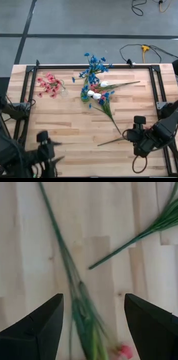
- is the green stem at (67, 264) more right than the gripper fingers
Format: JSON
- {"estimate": false}
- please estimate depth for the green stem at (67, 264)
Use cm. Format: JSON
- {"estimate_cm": 25.4}
